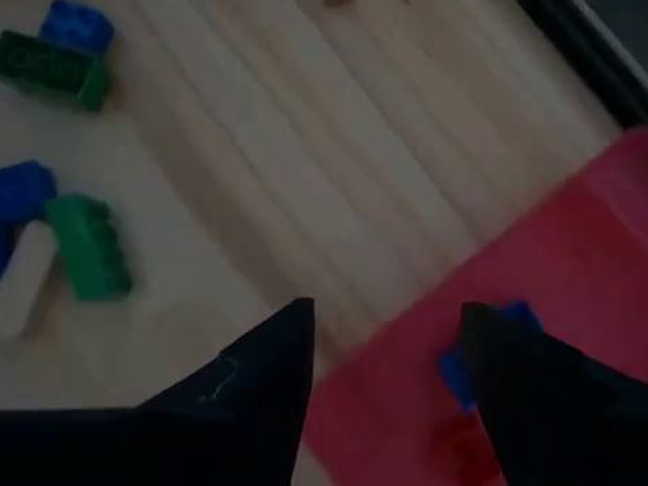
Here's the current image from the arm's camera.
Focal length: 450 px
Compared with the jaws, the blue block at pixel x=78, y=28 is off to the left.
The blue block at pixel x=78, y=28 sits 289 millimeters from the camera.
